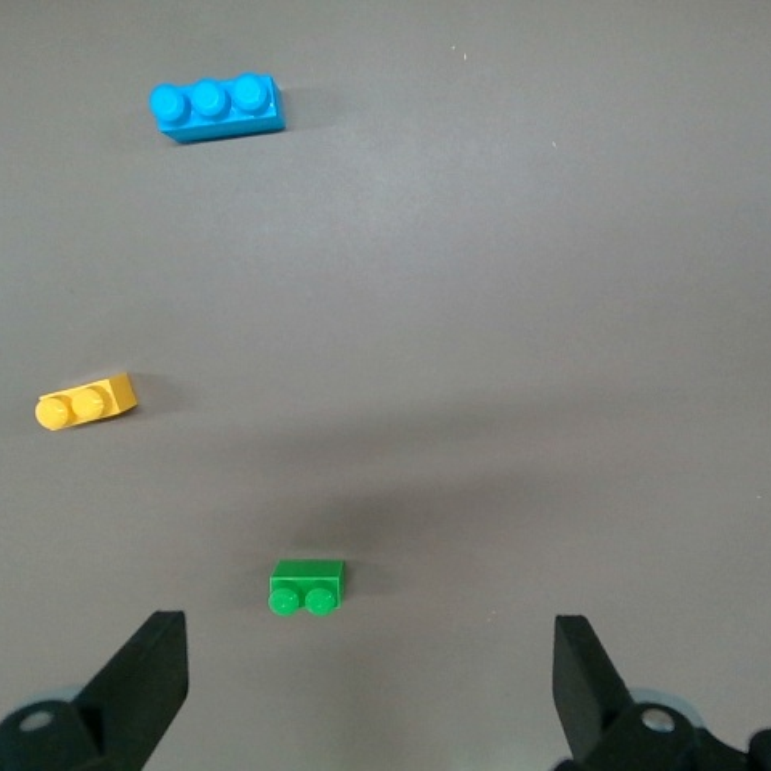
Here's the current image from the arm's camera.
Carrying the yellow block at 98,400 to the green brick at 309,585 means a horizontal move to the right in the frame.
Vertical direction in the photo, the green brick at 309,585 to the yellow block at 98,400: up.
